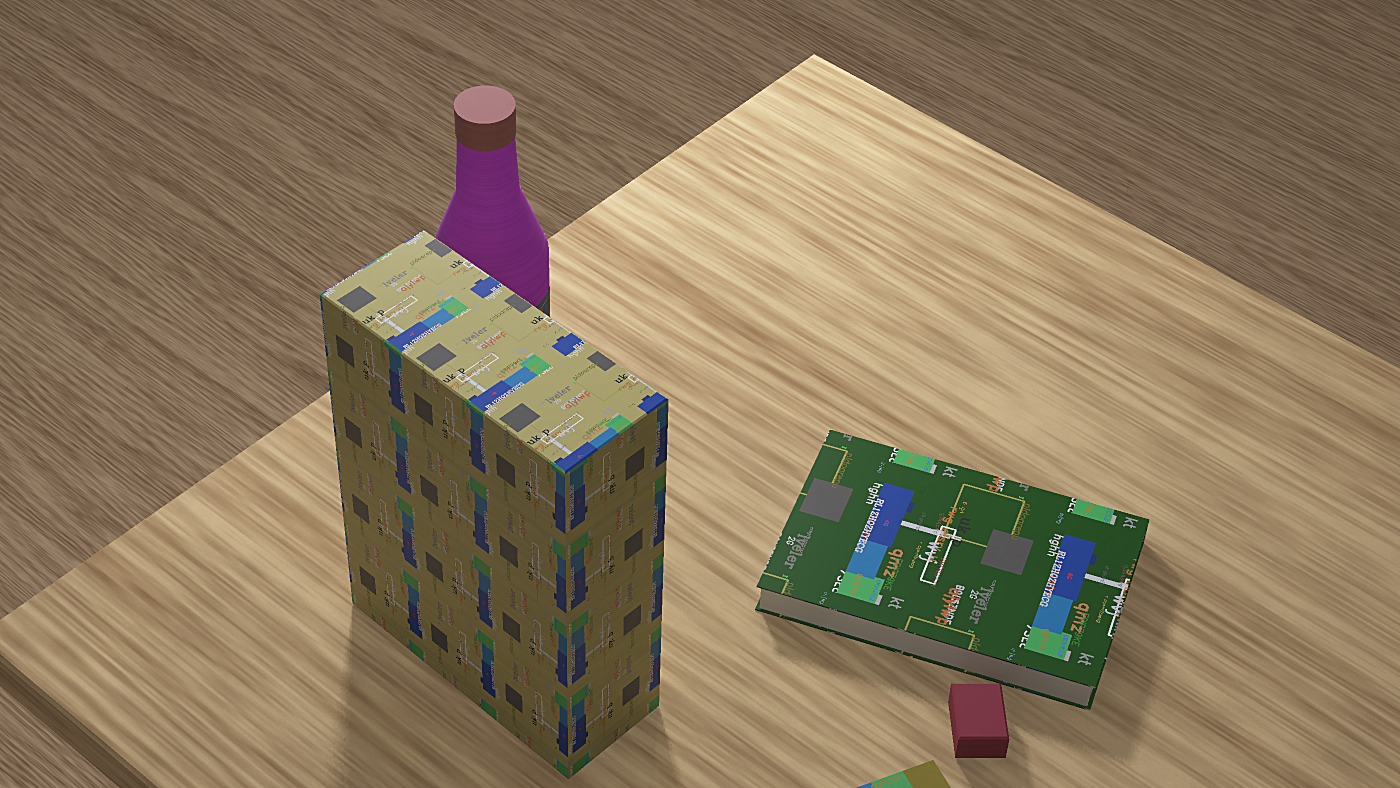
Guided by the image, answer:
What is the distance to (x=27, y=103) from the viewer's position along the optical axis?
2797mm

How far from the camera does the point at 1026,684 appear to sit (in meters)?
1.23

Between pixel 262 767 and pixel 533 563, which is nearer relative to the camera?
pixel 533 563

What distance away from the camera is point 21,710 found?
217.9 centimetres

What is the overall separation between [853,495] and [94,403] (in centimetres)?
135.4

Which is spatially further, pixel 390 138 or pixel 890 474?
pixel 390 138

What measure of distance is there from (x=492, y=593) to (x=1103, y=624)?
319 millimetres

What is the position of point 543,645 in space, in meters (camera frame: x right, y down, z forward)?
(-0.072, 0.116, 1.124)

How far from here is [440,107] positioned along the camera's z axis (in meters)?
2.82

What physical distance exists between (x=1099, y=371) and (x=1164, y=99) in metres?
1.54

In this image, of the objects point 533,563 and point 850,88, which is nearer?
point 533,563

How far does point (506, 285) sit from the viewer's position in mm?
1227

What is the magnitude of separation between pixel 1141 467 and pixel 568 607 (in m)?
0.40

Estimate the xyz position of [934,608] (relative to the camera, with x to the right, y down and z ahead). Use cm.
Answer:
(12.0, 10.9, 124.0)

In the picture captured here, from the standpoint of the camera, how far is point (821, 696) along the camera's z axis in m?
1.22

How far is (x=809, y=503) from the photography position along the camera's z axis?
1289 mm

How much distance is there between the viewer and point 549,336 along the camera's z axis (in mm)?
1087
